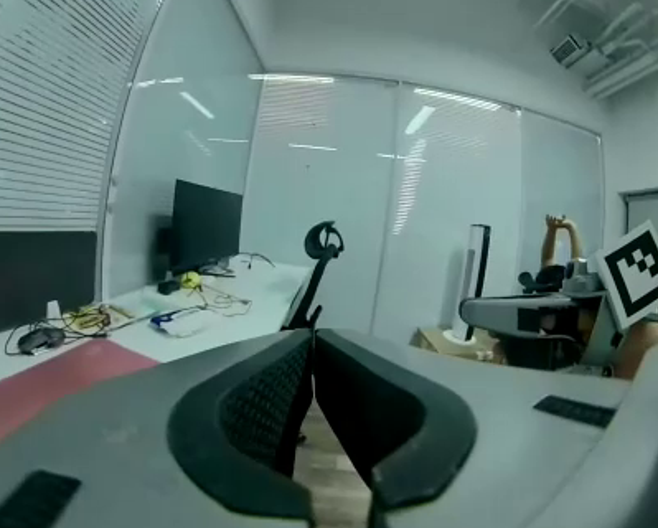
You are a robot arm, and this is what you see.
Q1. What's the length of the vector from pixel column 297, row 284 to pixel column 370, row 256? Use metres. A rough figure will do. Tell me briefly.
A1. Close to 0.7 meters.

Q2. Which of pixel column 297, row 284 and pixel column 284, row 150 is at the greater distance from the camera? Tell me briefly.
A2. Pixel column 284, row 150, I'd say.

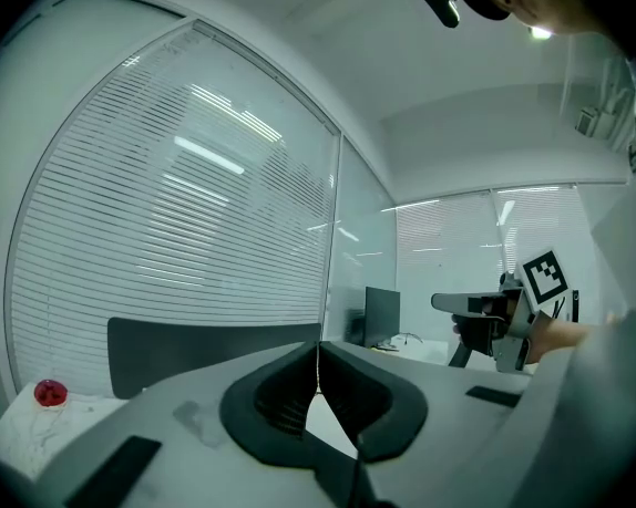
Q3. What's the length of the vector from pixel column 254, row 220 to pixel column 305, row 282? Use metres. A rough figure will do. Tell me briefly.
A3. Close to 0.4 meters.

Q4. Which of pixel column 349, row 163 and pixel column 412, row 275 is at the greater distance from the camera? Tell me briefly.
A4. Pixel column 412, row 275, I'd say.

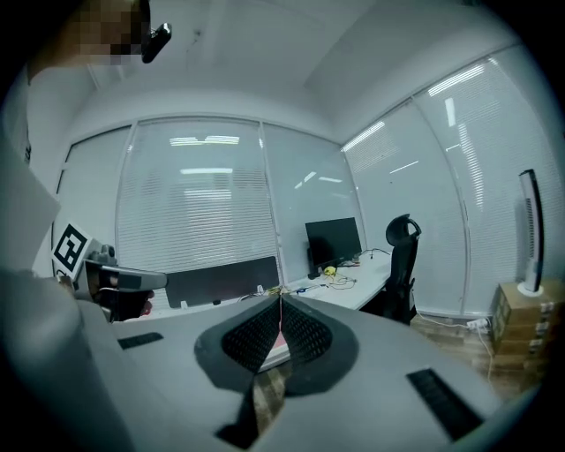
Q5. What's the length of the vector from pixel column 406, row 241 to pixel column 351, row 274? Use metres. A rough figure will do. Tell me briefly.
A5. Close to 0.5 meters.

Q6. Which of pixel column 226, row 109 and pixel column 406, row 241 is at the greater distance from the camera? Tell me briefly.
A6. Pixel column 226, row 109, I'd say.

